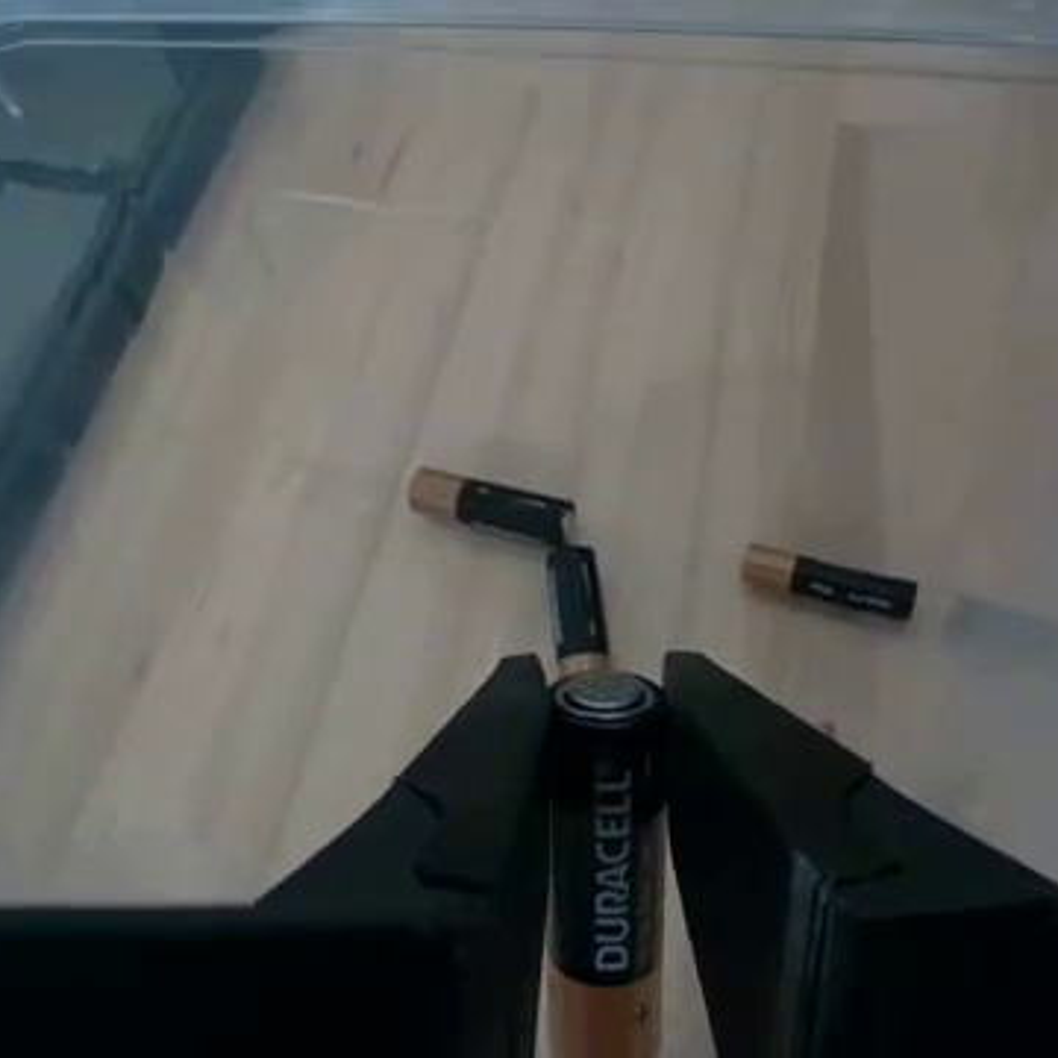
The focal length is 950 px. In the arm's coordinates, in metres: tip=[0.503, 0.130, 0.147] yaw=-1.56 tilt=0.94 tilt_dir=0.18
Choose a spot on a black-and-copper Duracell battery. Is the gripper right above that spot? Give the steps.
Black-and-copper Duracell battery: at (601, 853)
Going straight down, the gripper lands at: (588, 703)
Gap right in the picture ~ 0.001 m
Gap up in the picture ~ -0.019 m
Picture right, in the arm's axes = (cos(yaw), sin(yaw)) = (cos(-1.56), sin(-1.56)) = (0.011, -1.000)
Picture up, in the arm's axes = (-sin(yaw), cos(yaw)) = (1.000, 0.011)
Move = gap right * picture right + gap up * picture up = 0.001 * (0.011, -1.000) + (-0.019) * (1.000, 0.011) = (-0.019, -0.001) m
Target = tip + move = (0.503, 0.130) + (-0.019, -0.001) = (0.484, 0.129) m
Distance to move = sqrt((-0.019)**2 + (-0.001)**2) = 0.019 m
Lined up (within 0.02 m)? 0.019 < 0.02, so yes
